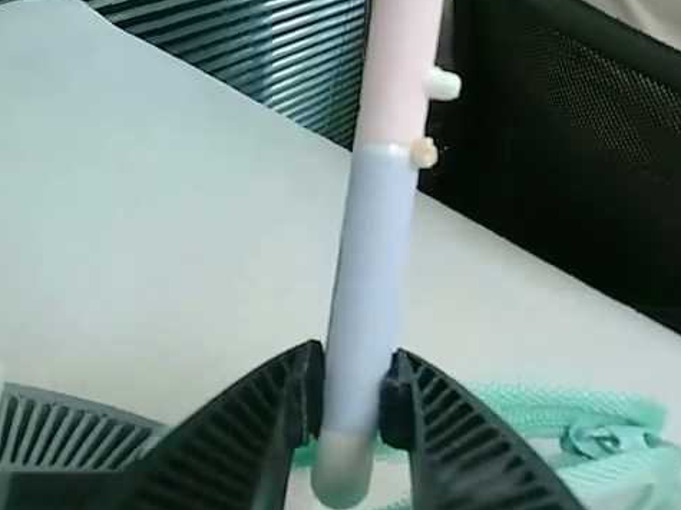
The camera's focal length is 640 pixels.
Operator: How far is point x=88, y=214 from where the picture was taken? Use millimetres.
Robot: 420 millimetres
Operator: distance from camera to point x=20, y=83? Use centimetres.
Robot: 50.2 centimetres
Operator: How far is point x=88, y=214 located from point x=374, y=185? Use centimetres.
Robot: 33.7 centimetres
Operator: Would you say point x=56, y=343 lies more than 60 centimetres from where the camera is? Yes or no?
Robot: no
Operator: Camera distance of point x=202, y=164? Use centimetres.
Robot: 46.5 centimetres
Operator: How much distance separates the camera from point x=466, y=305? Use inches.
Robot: 16.0 inches
